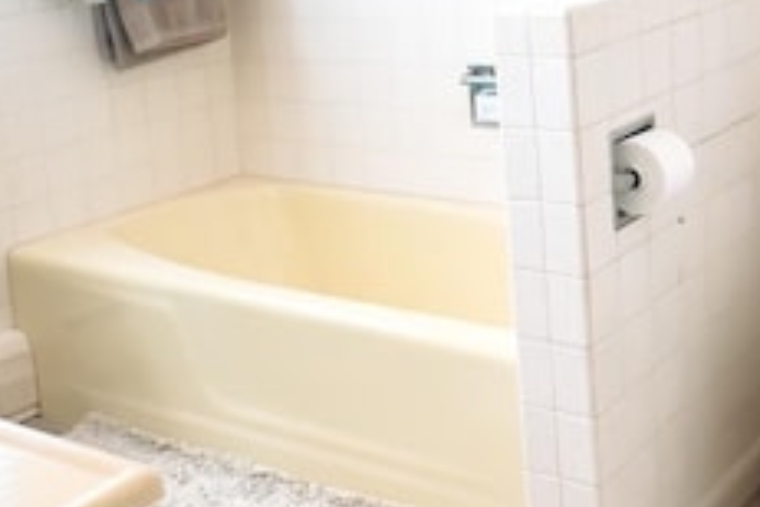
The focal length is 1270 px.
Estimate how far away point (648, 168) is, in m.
2.000
